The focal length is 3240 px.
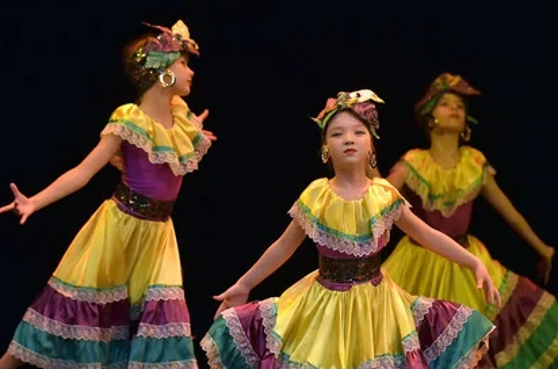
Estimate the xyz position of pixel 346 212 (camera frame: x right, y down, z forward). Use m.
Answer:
(0.22, 0.09, 10.62)

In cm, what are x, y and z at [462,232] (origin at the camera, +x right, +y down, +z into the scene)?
(75, 20, 1325)

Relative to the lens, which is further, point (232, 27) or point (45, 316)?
point (232, 27)

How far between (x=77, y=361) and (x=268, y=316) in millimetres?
692

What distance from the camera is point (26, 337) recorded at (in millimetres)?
10813

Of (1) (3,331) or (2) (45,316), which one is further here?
(1) (3,331)

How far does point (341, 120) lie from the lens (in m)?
10.8

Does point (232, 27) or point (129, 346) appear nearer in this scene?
point (129, 346)

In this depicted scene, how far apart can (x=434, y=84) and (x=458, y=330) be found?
9.82 feet

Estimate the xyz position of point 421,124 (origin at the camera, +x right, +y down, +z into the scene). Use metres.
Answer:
(0.60, -0.25, 13.53)

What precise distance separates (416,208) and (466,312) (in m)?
2.71

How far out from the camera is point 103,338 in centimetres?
1092

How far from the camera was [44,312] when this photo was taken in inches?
427

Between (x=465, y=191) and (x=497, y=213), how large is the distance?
2004 mm

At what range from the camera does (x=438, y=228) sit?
43.2 ft

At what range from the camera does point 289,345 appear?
1056cm

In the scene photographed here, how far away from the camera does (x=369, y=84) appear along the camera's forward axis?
564 inches

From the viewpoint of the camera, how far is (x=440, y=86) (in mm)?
13383

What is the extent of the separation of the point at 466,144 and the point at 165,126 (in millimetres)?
3900

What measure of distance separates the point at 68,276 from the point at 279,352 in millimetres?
858

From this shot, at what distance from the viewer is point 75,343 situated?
1083 centimetres
